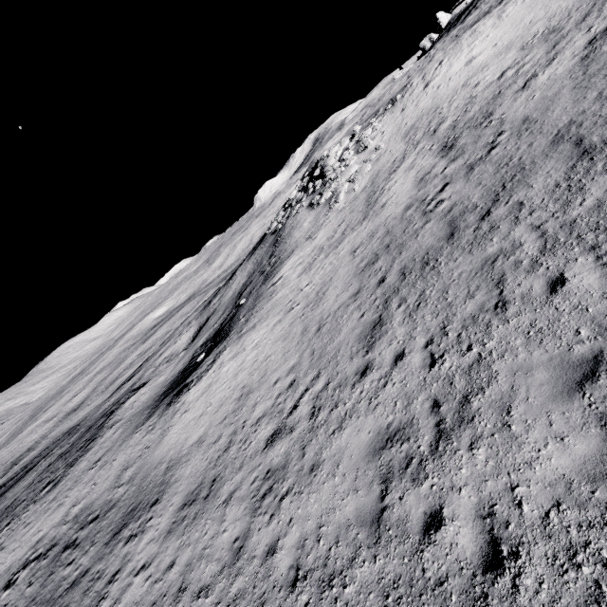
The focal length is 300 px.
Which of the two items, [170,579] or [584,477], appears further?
[170,579]

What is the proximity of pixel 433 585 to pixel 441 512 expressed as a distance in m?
1.06

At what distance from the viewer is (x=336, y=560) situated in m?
6.18

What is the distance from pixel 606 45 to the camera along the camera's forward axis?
11.7 m

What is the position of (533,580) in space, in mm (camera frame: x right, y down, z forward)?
(3224, 3888, 4254)

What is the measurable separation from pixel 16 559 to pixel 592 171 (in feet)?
99.1

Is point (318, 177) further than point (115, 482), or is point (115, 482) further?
point (318, 177)

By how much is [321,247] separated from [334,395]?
466 inches

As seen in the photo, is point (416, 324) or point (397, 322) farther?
point (397, 322)

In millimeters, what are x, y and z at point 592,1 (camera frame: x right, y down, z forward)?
(13842, -14479, 14547)

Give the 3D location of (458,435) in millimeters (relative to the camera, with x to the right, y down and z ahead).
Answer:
(3201, 2731, 6266)

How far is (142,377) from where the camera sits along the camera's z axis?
116ft

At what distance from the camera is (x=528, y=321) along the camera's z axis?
22.7 feet

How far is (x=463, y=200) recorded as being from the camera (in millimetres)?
11828

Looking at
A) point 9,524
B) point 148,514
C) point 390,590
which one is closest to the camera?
point 390,590

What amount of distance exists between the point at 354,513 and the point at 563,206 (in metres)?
9.58

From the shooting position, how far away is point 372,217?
16734 mm

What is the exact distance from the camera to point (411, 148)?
739 inches

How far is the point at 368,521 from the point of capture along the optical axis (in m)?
6.30

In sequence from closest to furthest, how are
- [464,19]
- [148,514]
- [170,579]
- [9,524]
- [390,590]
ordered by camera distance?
[390,590]
[170,579]
[148,514]
[9,524]
[464,19]

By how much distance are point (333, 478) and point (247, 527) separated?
2.97m

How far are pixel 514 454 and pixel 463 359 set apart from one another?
2.41 metres

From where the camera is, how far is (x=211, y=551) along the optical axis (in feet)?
27.8
